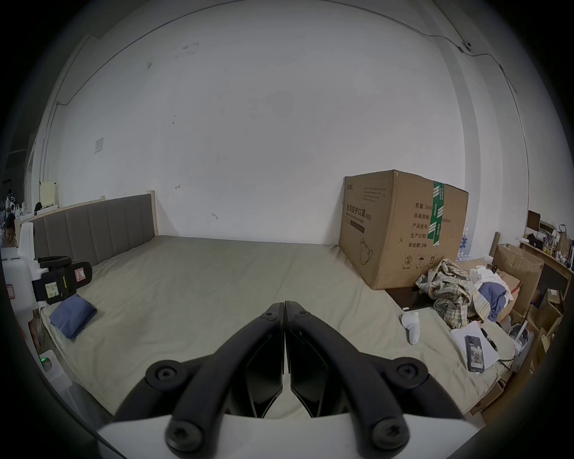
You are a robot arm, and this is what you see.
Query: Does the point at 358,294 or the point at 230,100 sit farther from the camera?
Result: point at 230,100
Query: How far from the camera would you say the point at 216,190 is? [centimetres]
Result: 113.9
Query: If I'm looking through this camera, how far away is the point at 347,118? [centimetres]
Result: 98.2
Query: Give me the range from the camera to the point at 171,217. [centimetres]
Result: 119.4
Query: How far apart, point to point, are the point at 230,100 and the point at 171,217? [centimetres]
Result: 102.8
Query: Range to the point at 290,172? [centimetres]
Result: 110.4
